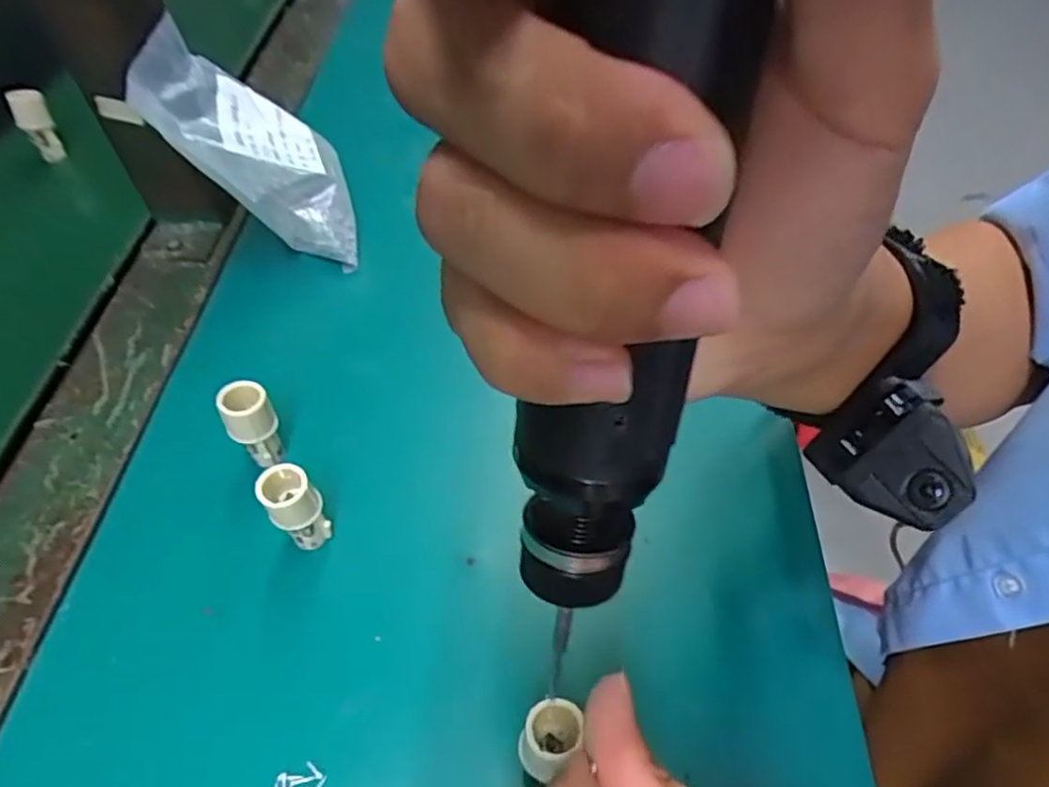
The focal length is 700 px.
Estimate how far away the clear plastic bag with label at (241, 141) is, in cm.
38.6
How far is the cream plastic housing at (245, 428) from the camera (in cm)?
30.4
